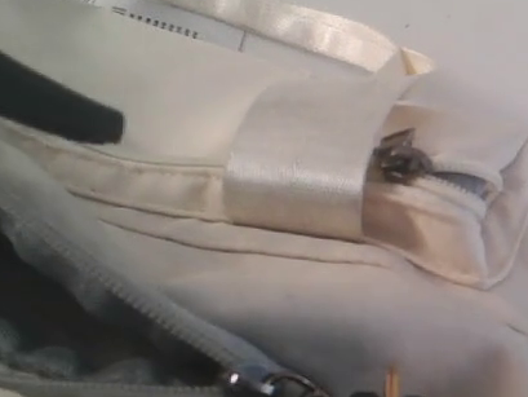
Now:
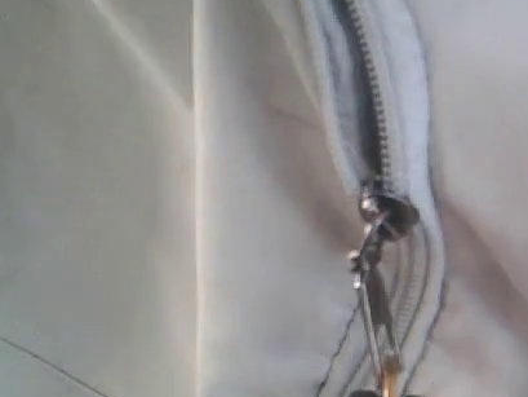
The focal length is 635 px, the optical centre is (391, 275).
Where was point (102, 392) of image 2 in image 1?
out of view
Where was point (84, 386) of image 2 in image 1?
out of view
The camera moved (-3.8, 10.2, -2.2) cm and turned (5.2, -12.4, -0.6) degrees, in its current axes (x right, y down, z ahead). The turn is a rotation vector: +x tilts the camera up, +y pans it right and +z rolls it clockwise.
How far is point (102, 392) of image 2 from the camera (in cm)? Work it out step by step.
In image 1: out of view, so can't triangulate
Estimated depth: about 28.4 cm
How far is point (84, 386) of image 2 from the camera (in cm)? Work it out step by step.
In image 1: out of view, so can't triangulate
Estimated depth: about 28.4 cm
